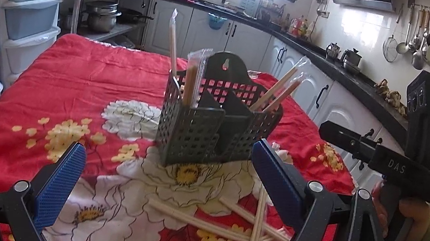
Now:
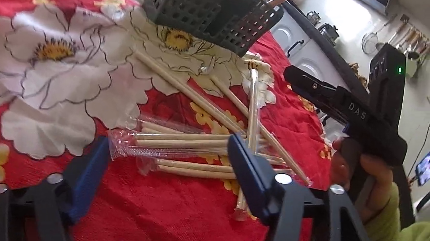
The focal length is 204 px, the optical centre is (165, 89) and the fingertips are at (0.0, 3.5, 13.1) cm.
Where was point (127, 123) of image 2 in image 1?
out of view
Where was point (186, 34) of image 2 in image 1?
[194, 166]
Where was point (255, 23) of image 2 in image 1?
[257, 131]
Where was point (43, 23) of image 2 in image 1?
[76, 194]
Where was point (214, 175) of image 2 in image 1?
out of view
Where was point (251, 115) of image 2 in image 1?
[256, 223]
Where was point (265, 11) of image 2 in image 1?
[263, 118]
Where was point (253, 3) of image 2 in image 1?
[248, 119]
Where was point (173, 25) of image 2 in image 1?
[182, 161]
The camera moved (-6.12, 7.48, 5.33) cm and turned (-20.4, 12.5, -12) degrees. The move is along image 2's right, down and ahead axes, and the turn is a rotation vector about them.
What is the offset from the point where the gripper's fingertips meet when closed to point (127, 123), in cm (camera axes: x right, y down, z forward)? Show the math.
Same point in image 1: out of view, so can't triangulate
Depth by eye ≈ 13.7 cm
Right of the camera = (x − centre x) × depth ÷ focal length = (127 − 165) × 13.7 ÷ 204 = -2.6 cm
Down from the camera = (y − centre y) × depth ÷ focal length = (123 − 89) × 13.7 ÷ 204 = 2.3 cm
Offset = (right, down, depth) − fingertips = (-2.6, 2.3, 13.7) − (0.0, 3.5, 13.1) = (-2.6, -1.2, 0.6) cm
Between the fingers? maybe
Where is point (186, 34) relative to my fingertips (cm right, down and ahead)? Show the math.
Same point in image 1: (194, 166)
Lens distortion: too large to triangulate
Depth by eye ≈ 24.6 cm
Right of the camera ≈ 2.6 cm
Down from the camera ≈ -6.8 cm
Offset = (right, down, depth) − fingertips = (2.6, -6.8, 24.6) − (0.0, 3.5, 13.1) = (2.6, -10.3, 11.5) cm
Between the fingers? no
